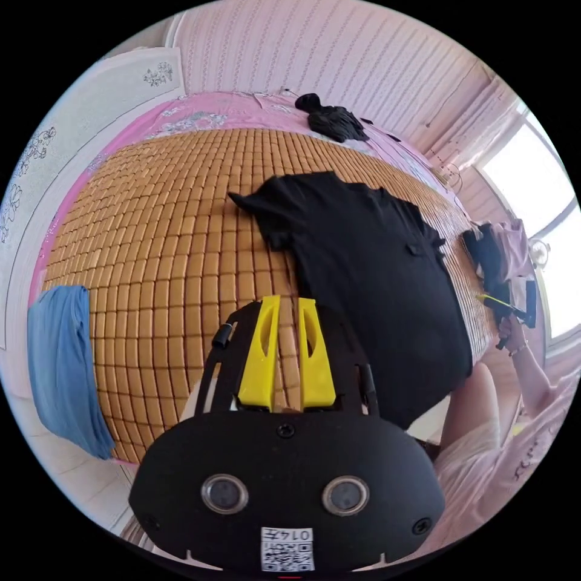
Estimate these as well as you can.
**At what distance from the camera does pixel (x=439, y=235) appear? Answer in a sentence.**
The z-distance from the camera to pixel (x=439, y=235) is 18.4 inches.

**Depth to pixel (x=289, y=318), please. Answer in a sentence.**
The image puts pixel (x=289, y=318) at a depth of 9.1 inches.

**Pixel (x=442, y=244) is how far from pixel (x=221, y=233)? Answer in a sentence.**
The Euclidean distance from pixel (x=221, y=233) to pixel (x=442, y=244) measures 26.0 inches.

